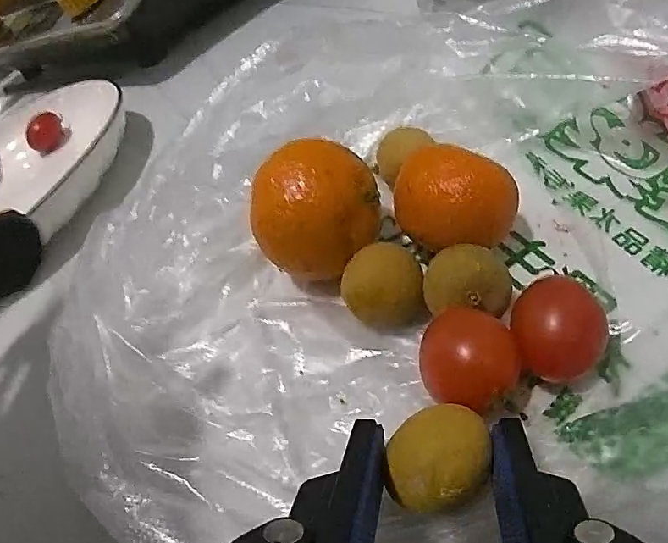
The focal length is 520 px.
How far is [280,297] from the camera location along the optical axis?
0.176 metres

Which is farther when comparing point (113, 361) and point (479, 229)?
point (113, 361)

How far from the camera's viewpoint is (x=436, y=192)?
149mm

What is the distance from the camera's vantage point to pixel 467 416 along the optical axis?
11.1 cm

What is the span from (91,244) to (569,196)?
207 millimetres

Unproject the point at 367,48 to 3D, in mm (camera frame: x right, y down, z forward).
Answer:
(11, -92, 202)

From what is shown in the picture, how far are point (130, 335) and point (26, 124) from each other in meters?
0.236

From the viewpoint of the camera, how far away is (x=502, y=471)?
9.4cm

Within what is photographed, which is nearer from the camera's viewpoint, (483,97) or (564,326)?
(564,326)

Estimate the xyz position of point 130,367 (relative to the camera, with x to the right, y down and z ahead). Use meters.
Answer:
(-0.072, 0.032, 0.170)

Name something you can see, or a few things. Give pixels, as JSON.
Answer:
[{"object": "clear plastic bag", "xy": [207, 353]}]

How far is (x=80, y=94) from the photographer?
0.302m

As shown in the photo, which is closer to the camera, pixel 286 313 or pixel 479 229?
pixel 479 229

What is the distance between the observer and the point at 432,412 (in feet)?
0.373

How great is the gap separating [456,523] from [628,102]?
169 millimetres

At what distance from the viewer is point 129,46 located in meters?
0.350

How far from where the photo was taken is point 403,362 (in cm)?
14.9

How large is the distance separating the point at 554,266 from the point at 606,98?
0.076m
